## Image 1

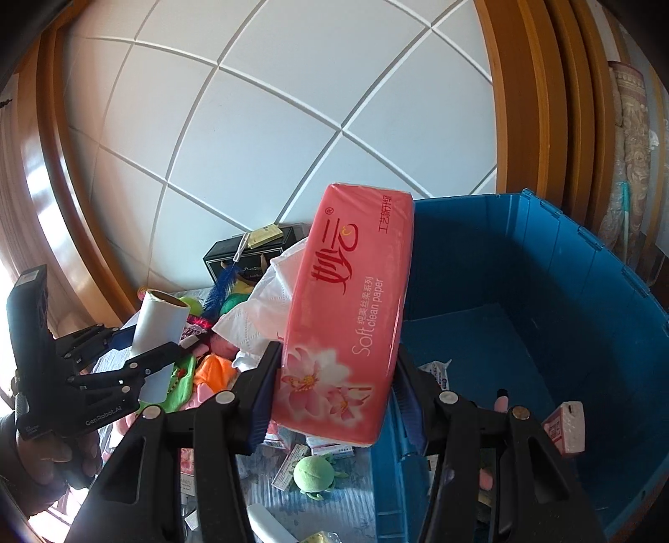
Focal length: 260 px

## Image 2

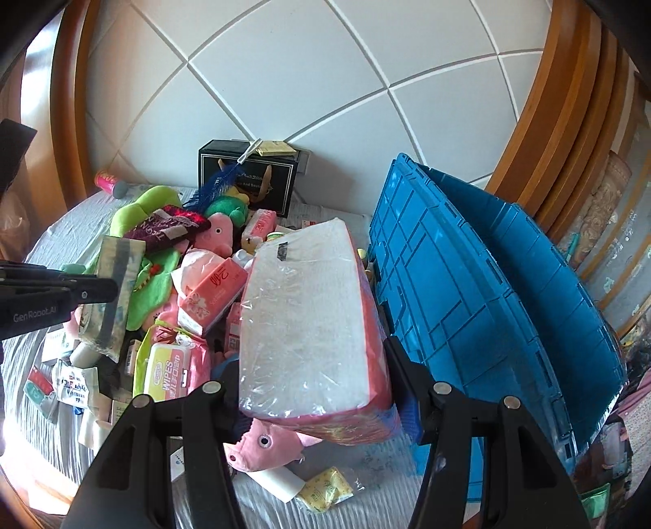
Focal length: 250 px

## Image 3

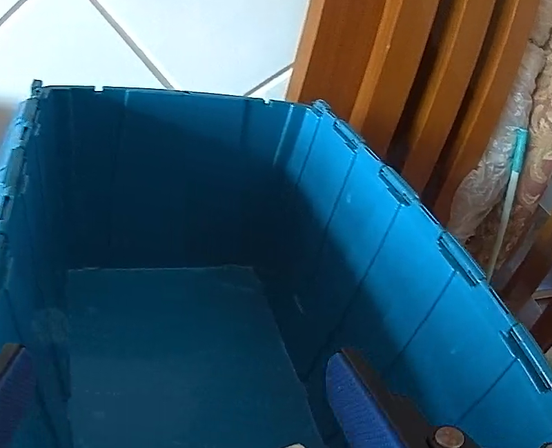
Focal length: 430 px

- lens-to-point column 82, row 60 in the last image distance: 69 cm
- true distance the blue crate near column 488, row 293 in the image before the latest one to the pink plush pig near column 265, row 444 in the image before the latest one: 30 cm
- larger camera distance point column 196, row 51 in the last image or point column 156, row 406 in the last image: point column 196, row 51 in the last image
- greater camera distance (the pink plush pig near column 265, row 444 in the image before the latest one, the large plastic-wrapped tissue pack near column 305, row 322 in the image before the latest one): the pink plush pig
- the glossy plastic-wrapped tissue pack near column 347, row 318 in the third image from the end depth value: 10 cm
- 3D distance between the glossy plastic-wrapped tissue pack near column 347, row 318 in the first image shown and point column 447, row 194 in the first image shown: 75 cm
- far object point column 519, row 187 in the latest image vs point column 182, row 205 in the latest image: point column 519, row 187 in the latest image
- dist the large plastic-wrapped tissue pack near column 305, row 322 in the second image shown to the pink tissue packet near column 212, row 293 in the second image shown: 29 cm
